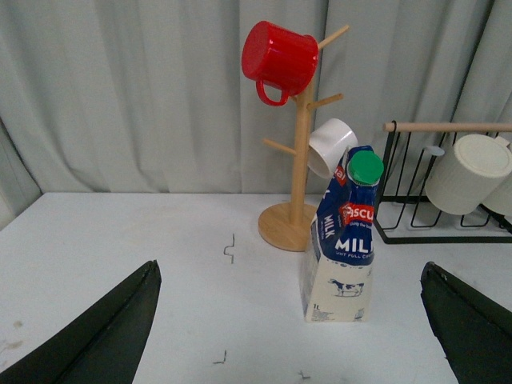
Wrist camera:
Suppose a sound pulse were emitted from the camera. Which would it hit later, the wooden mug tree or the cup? the wooden mug tree
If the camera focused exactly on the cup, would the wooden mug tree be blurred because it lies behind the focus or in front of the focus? behind the focus
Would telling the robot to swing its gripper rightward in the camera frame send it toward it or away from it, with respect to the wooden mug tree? toward it
